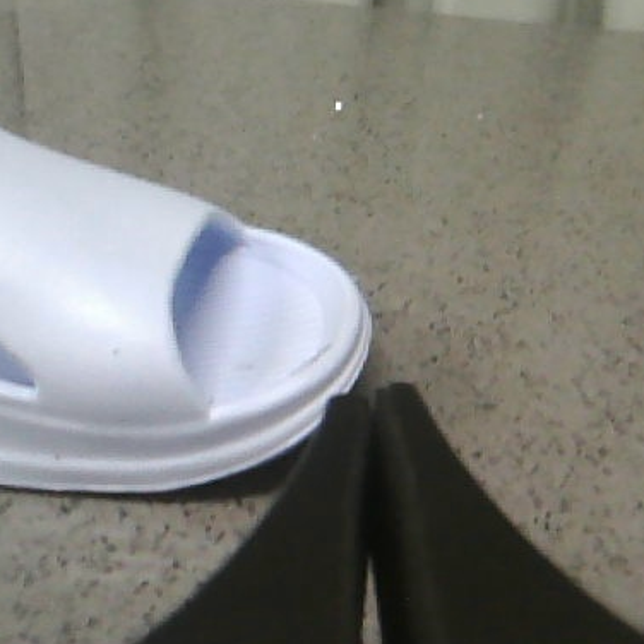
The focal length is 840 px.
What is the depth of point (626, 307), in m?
0.285
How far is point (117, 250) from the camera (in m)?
0.203
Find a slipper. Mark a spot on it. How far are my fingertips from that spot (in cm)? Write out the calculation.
Where the fingertips would meet: at (379, 451), depth ≈ 11.7 cm
Slipper: at (47, 319), depth ≈ 18.6 cm
Ahead = object depth - fingertip depth = 18.6 - 11.7 = 6.9 cm
Right of the fingertips ≈ -7.3 cm
Down from the fingertips ≈ -1.1 cm
Straight-line distance = √(ahead² + right² + down²) = √(6.9² + (-7.3)² + (-1.1)²) = 10.1 cm
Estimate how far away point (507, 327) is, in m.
0.268
